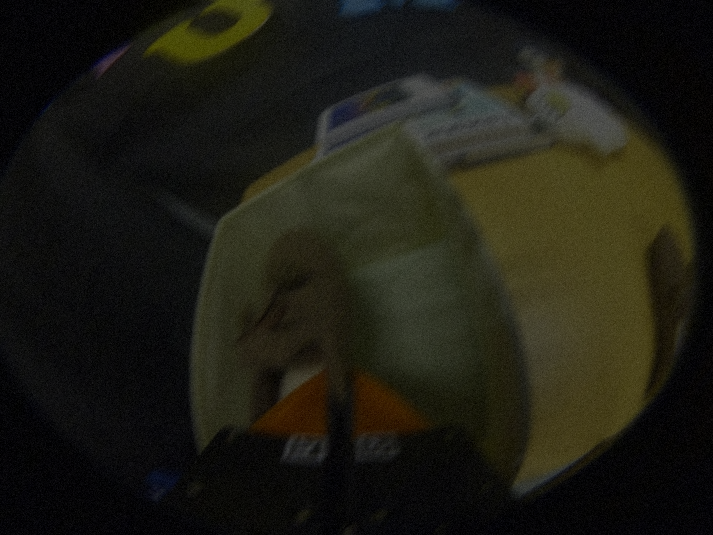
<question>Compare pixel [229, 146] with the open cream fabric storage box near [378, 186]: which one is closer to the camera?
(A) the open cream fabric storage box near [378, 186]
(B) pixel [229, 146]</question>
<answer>(A) the open cream fabric storage box near [378, 186]</answer>
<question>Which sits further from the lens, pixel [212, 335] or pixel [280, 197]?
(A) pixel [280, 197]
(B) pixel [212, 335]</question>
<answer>(A) pixel [280, 197]</answer>
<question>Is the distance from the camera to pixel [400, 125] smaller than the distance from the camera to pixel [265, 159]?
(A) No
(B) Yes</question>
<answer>(B) Yes</answer>
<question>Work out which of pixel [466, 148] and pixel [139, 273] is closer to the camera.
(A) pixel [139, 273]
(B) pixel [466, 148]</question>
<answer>(B) pixel [466, 148]</answer>
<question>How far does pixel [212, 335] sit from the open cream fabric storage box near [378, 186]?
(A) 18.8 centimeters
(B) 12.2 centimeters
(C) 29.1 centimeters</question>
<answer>(A) 18.8 centimeters</answer>
